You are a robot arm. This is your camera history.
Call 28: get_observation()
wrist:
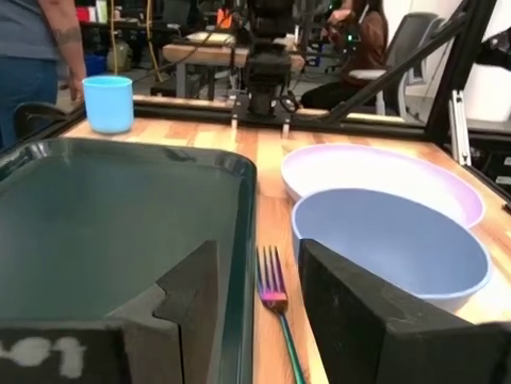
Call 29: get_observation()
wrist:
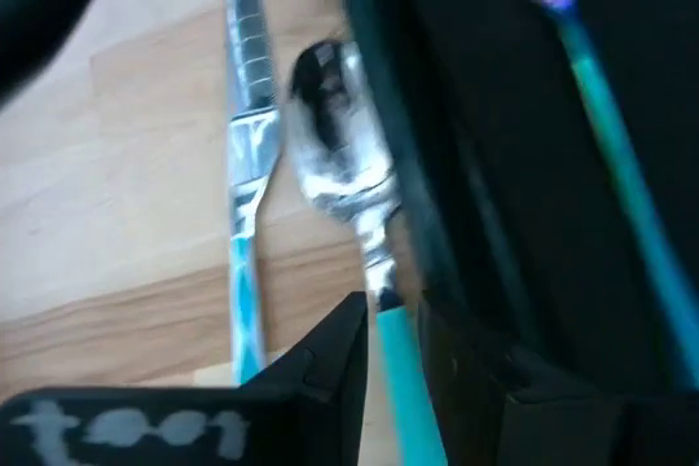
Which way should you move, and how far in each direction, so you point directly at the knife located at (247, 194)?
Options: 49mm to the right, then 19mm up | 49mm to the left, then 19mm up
49mm to the left, then 19mm up
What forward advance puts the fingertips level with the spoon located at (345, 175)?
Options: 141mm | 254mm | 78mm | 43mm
43mm
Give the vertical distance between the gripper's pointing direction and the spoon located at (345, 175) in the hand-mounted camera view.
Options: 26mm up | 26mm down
26mm up
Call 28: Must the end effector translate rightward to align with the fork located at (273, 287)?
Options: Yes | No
Yes
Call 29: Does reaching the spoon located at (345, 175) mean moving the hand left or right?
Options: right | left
left
